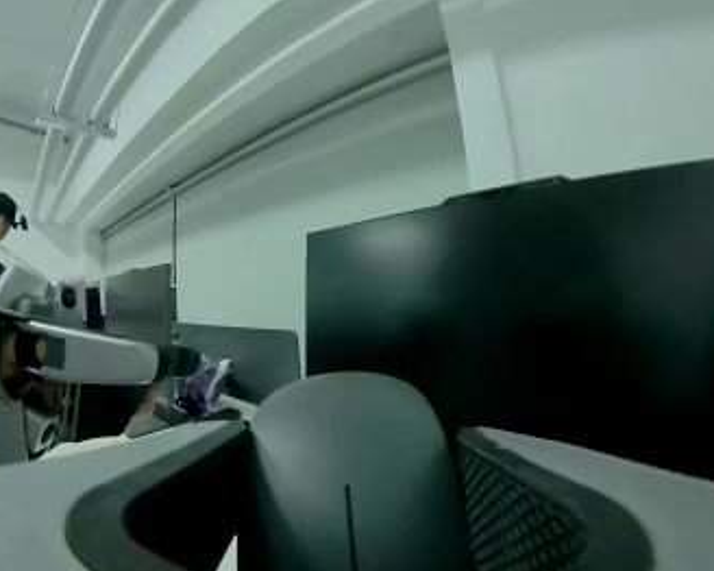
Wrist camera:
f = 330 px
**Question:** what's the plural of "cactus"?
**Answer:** it's "cacti", though "cactuses" is fine too.

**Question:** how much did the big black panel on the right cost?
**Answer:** i can't tell its price from a photo.

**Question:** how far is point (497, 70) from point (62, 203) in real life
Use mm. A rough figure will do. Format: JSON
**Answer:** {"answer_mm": 4000}

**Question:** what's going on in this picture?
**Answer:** it's a gripper's view of a room with pale walls, with a smooth dark rounded object between the jaws and some equipment off to the left.

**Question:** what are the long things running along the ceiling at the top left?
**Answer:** white pipes

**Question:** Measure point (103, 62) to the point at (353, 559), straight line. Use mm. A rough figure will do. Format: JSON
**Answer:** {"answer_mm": 1898}

